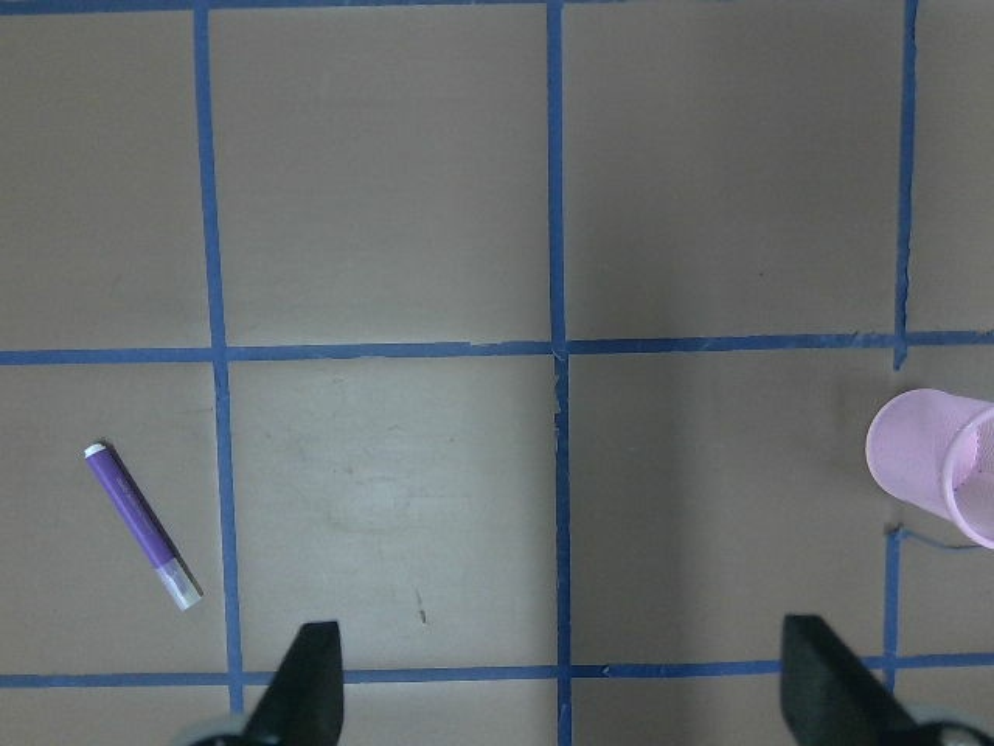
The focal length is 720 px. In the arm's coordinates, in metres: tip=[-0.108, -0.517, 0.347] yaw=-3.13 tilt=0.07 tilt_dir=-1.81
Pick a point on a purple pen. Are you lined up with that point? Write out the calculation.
Purple pen: at (142, 524)
Going straight down, the gripper lands at: (514, 434)
Offset right in the image ≈ -0.267 m
Offset up in the image ≈ -0.058 m
Image right, in the arm's axes = (cos(yaw), sin(yaw)) = (cos(-3.13), sin(-3.13)) = (-1.000, -0.012)
Image up, in the arm's axes = (-sin(yaw), cos(yaw)) = (0.012, -1.000)
Move = offset right × image right + offset up × image up = -0.267 × (-1.000, -0.012) + (-0.058) × (0.012, -1.000) = (0.266, 0.061) m
Goal = tip + move = (-0.108, -0.517) + (0.266, 0.061) = (0.158, -0.456) m
Distance to move = √(0.266² + 0.061²) = 0.273 m
Lined up (within 0.02 m)? 0.273 ≥ 0.02, so no
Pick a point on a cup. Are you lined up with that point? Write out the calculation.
Cup: at (940, 468)
Going straight down, the gripper lands at: (514, 434)
Offset right in the image ≈ 0.246 m
Offset up in the image ≈ -0.014 m
Image right, in the arm's axes = (cos(yaw), sin(yaw)) = (cos(-3.13), sin(-3.13)) = (-1.000, -0.012)
Image up, in the arm's axes = (-sin(yaw), cos(yaw)) = (0.012, -1.000)
Move = offset right × image right + offset up × image up = 0.246 × (-1.000, -0.012) + (-0.014) × (0.012, -1.000) = (-0.246, 0.011) m
Goal = tip + move = (-0.108, -0.517) + (-0.246, 0.011) = (-0.354, -0.506) m
Distance to move = √((-0.246)² + 0.011²) = 0.246 m
Lined up (within 0.02 m)? 0.246 ≥ 0.02, so no
